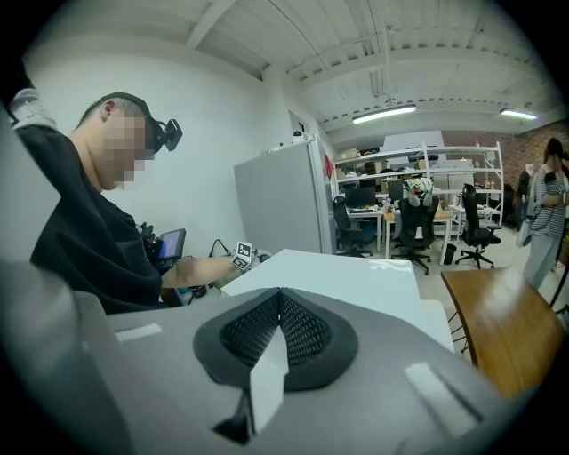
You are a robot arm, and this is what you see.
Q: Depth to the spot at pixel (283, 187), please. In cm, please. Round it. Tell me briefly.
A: Relative to the camera, the spot at pixel (283, 187) sits at a depth of 69cm.
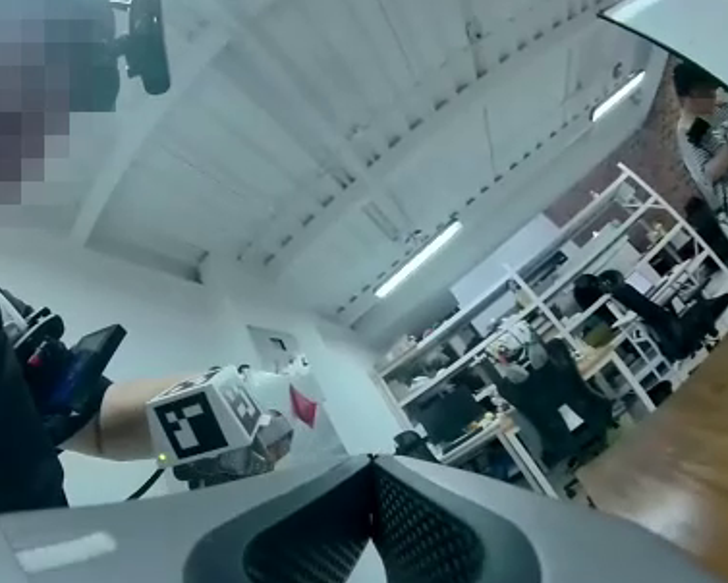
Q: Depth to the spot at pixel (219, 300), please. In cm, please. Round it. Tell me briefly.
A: Relative to the camera, the spot at pixel (219, 300) sits at a depth of 184cm.
